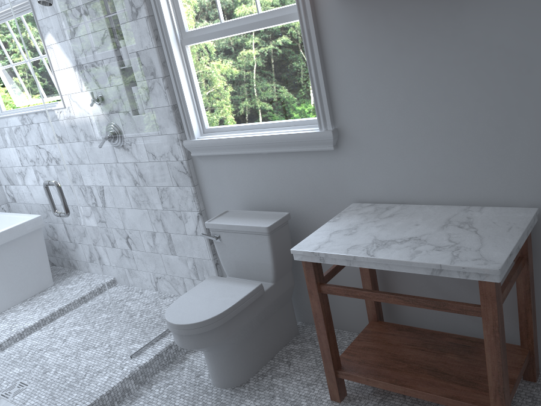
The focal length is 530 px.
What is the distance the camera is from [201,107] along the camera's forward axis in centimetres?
303

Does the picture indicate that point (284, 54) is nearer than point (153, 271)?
No

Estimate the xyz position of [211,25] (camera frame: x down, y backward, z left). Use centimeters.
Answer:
(-92, -281, 31)

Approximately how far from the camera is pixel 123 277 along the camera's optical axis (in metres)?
5.59

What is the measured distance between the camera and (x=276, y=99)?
14.5m

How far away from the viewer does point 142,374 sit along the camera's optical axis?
2.84 meters

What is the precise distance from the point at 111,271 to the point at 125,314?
2.19ft

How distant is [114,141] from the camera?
18.4 ft

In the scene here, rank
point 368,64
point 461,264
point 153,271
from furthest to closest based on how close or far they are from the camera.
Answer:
point 153,271, point 368,64, point 461,264

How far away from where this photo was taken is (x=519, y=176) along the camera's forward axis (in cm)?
206

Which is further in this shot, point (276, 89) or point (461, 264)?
point (276, 89)

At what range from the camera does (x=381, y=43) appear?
7.26ft

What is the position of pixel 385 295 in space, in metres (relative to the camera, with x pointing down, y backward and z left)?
(0.35, -2.02, -0.44)

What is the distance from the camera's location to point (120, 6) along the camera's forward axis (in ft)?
20.1

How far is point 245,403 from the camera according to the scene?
2508 mm

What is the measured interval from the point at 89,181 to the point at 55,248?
0.86 m

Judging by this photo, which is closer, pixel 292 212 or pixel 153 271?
pixel 292 212

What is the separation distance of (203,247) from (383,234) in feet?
12.6

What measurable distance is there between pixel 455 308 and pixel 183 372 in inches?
63.1

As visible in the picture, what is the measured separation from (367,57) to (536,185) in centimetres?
86

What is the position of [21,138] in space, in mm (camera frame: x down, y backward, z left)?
(-700, -5865, 2693)

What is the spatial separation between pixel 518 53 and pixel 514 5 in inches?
6.6

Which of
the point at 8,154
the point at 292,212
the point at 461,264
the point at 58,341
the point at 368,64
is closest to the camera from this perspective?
the point at 461,264
